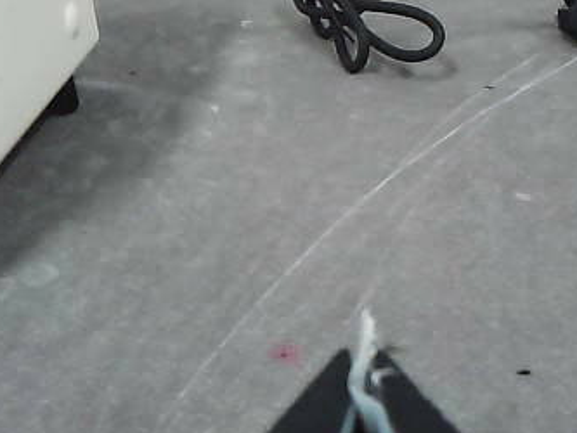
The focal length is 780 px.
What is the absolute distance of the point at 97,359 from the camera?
0.961ft

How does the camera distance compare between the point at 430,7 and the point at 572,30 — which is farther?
the point at 430,7

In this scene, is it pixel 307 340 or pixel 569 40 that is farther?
pixel 569 40

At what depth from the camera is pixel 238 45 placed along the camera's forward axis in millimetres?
536

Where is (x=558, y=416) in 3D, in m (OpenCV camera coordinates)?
(0.092, 0.069, 0.260)

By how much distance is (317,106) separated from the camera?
0.459 m

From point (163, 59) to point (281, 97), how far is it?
0.096 meters

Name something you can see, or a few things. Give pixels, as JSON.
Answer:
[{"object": "cord", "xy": [361, 4]}]

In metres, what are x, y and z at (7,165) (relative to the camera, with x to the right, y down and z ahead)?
(-0.140, -0.026, 0.410)

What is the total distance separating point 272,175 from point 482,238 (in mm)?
112

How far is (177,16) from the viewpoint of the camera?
58.1 cm

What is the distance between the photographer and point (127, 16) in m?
0.582

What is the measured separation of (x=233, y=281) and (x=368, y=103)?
0.177 meters

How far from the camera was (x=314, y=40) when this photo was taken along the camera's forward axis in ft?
1.772

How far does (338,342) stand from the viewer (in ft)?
0.970

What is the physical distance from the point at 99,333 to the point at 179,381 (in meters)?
0.042

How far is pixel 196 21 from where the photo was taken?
1.872ft
